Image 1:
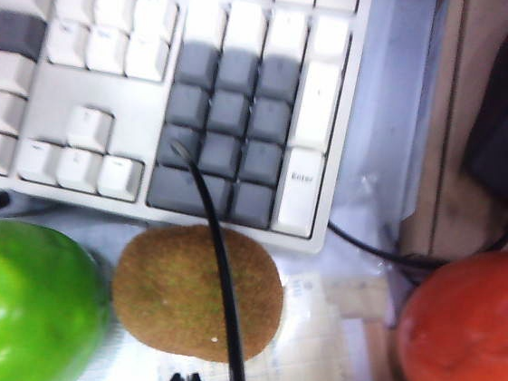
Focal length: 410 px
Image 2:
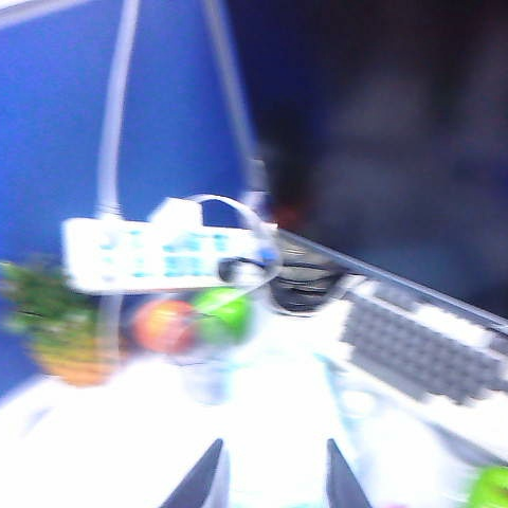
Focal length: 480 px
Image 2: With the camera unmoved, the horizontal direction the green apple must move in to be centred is left.
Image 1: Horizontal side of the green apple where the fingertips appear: right
